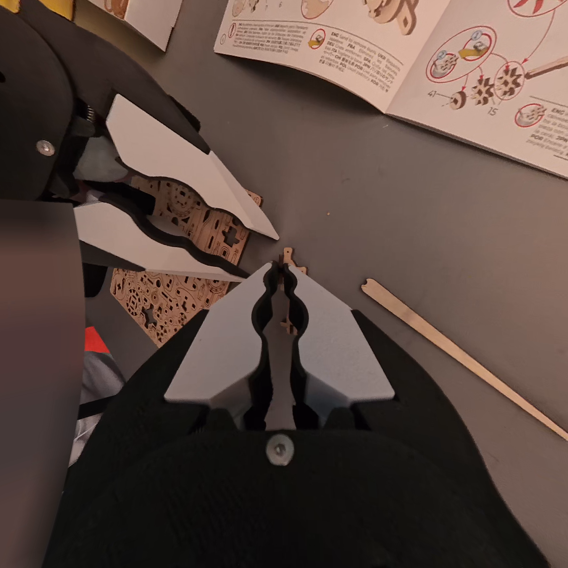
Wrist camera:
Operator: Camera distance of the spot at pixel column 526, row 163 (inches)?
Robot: around 3.9 inches
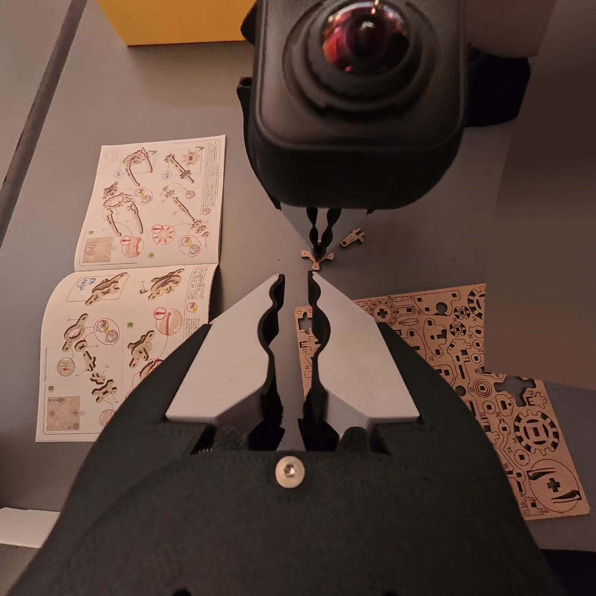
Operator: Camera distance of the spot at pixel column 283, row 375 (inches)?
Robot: around 8.0 inches
